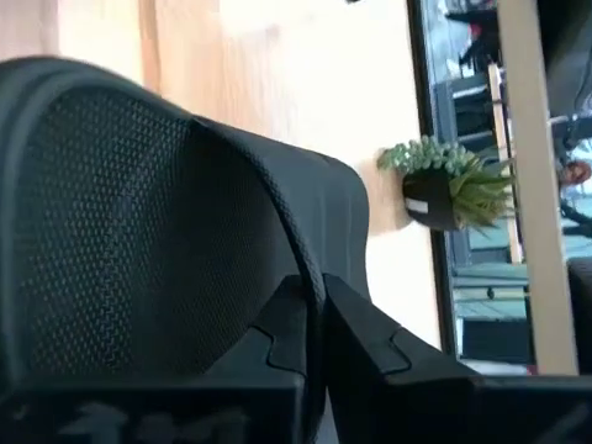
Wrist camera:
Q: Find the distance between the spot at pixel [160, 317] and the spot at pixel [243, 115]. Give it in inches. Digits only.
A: 5.9
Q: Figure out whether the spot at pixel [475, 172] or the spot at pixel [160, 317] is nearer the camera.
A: spot at pixel [160, 317]
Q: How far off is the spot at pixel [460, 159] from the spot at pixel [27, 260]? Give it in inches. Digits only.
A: 18.2
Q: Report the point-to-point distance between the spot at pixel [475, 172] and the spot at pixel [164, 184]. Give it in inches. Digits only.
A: 16.5
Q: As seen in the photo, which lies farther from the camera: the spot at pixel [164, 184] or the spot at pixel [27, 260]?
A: spot at pixel [164, 184]
